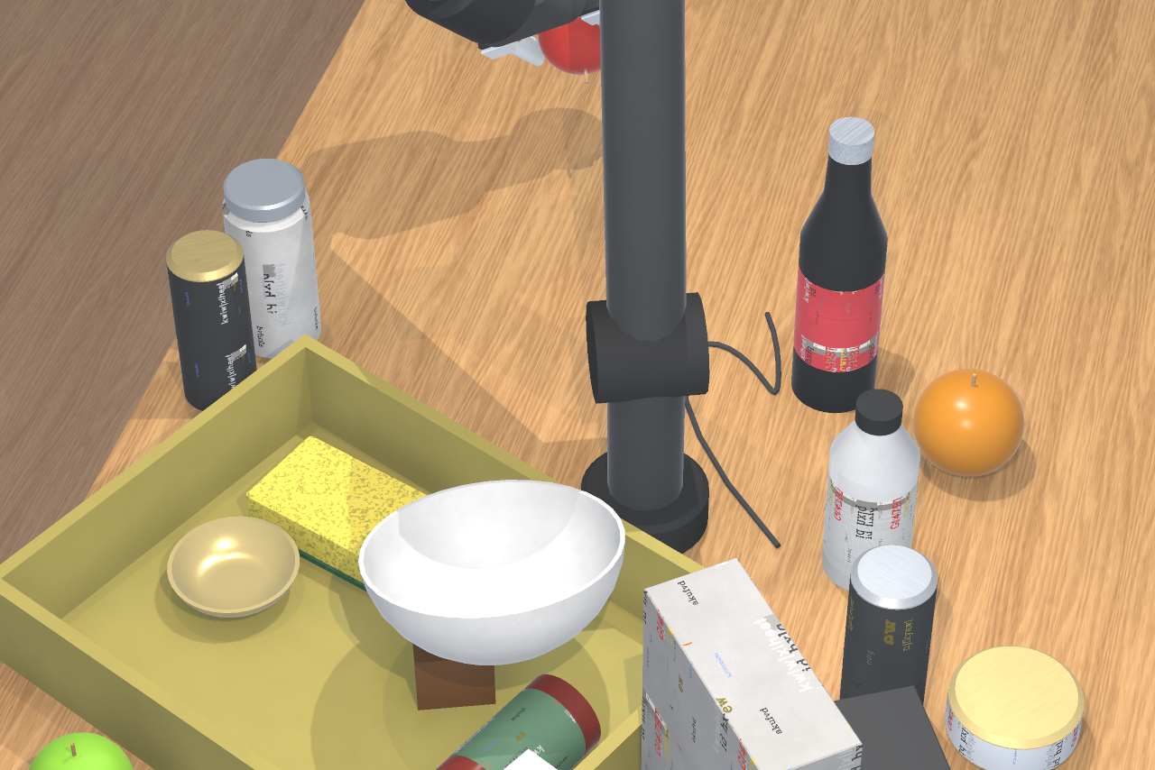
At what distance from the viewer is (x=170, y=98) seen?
3.461 m

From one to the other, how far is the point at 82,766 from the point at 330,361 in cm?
36.7

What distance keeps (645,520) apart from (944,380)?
0.233 m

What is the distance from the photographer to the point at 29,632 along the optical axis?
5.960 ft

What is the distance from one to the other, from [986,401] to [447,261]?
1.460 feet

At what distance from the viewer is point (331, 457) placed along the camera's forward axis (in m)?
1.953

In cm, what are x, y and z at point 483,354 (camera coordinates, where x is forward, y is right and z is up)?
(208.4, -6.9, 2.2)

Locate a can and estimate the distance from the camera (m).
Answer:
(888, 621), 1.734 m

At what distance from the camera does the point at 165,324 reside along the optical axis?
316.6cm

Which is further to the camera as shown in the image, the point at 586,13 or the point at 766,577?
the point at 586,13

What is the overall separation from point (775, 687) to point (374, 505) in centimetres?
43.6

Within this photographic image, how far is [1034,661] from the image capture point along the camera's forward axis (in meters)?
1.820

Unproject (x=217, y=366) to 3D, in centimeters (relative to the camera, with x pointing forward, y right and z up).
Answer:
(200.3, -25.1, 1.3)

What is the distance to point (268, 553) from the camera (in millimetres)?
1926

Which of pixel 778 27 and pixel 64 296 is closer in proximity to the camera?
pixel 778 27

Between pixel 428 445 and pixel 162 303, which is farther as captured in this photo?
pixel 162 303

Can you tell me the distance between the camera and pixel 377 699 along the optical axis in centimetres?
184.3

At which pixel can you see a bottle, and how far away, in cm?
(869, 484), 184.1 cm

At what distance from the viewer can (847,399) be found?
6.659ft
